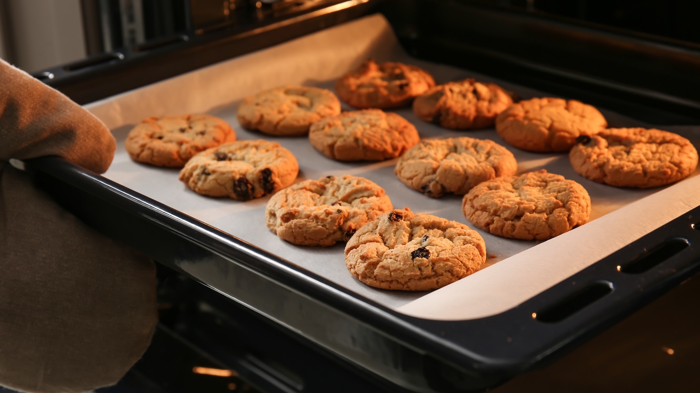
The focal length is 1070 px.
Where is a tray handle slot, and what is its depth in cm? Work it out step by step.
Location: (575, 302)
Opposite edges: (537, 319), (612, 284)
Size in the image = √((612 − 537)² + (319 − 284)²) = 83 px
Real size ≈ 4.1 cm
Depth = focal length × real size / size in the image = 1070 × 4.1 / 83 = 52.9 cm
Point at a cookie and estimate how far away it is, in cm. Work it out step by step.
Location: (414, 251)
Opposite edges: (345, 254), (485, 249)
Size in the image = √((485 − 345)² + (254 − 249)²) = 140 px
Real size ≈ 8.3 cm
Depth = focal length × real size / size in the image = 1070 × 8.3 / 140 = 63.4 cm
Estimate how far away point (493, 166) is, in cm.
76.0
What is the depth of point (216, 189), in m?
0.74
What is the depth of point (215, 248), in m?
0.57
